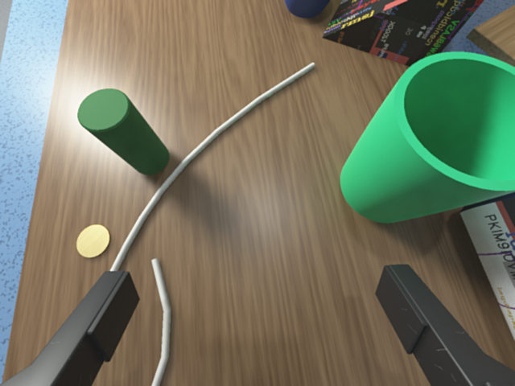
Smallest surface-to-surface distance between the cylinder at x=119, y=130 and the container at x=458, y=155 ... 0.128m
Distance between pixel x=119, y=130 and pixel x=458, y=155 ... 0.193m
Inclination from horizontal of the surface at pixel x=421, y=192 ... 89 degrees
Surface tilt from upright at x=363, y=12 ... 49 degrees
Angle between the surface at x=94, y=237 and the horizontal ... 0 degrees
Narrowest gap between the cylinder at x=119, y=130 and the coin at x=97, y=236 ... 0.045m
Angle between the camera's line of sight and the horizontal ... 72 degrees
